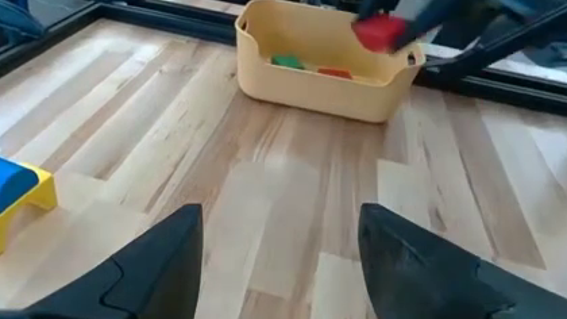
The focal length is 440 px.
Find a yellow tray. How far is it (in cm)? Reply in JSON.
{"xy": [324, 62], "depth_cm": 57.3}
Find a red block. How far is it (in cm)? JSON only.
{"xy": [381, 31], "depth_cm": 35.5}
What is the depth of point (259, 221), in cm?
34.1
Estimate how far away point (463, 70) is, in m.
0.57
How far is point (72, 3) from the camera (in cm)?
290.5
